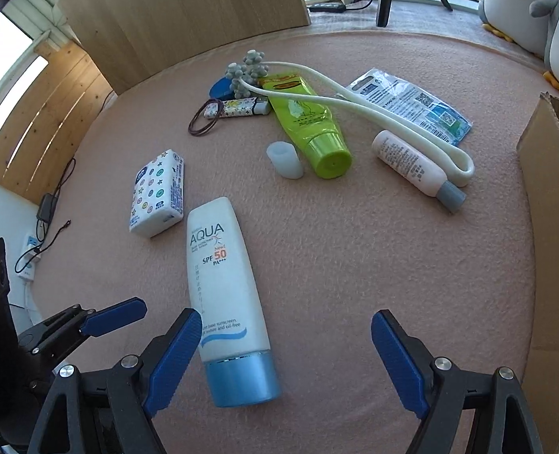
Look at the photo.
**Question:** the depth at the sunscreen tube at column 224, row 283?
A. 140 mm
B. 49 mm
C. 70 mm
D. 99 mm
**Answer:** A.

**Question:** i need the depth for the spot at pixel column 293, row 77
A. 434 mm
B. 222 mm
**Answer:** B.

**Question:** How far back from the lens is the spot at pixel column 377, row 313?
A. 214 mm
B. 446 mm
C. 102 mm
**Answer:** C.

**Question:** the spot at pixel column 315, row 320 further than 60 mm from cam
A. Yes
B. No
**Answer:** A.

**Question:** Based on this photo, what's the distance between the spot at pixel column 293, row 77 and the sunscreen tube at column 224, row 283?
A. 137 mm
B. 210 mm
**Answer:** B.

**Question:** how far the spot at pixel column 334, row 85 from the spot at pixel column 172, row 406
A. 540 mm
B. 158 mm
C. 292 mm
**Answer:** C.

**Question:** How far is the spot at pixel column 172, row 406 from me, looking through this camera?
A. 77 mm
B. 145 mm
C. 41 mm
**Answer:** B.

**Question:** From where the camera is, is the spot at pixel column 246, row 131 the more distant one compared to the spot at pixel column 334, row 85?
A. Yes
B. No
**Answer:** A.

